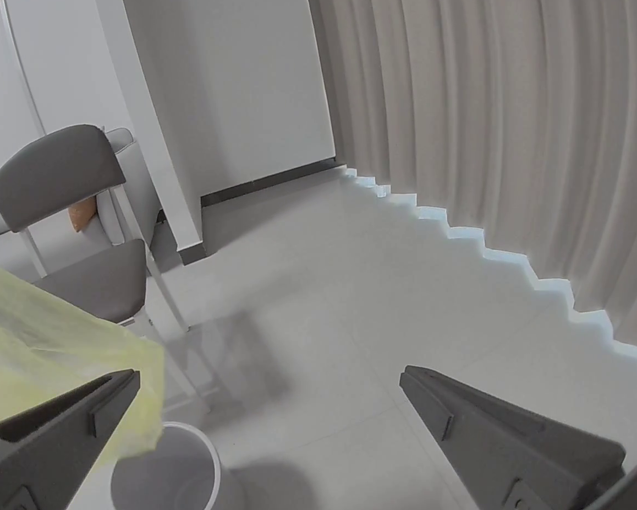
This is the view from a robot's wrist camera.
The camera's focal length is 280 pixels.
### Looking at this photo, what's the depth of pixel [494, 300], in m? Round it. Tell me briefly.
Depth: 0.9 m.

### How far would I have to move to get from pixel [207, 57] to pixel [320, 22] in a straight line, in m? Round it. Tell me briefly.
Straight line: 0.8 m.

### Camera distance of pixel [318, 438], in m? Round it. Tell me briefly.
Looks like 0.7 m.

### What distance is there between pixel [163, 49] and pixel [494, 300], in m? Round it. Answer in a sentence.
I'd say 2.2 m.

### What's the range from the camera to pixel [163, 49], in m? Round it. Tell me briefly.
Roughly 1.4 m from the viewpoint.

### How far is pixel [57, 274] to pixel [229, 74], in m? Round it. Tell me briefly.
Looks like 1.6 m.

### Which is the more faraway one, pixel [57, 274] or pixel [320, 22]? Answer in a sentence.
Pixel [320, 22] is deeper.

